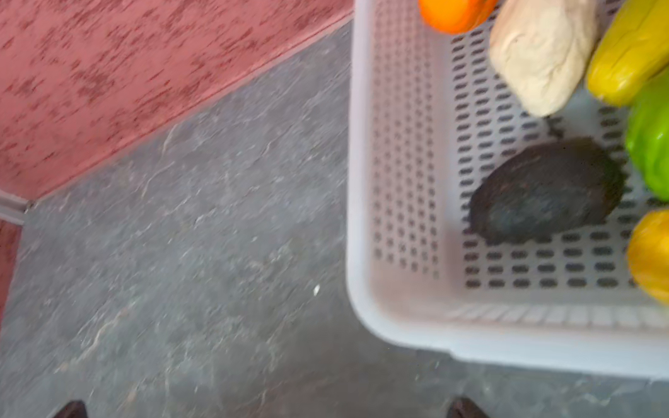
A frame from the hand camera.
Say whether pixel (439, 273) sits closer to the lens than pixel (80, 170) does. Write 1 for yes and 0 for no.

1

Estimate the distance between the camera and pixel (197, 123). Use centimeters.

58.6

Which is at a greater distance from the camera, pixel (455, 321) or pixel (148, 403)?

pixel (148, 403)

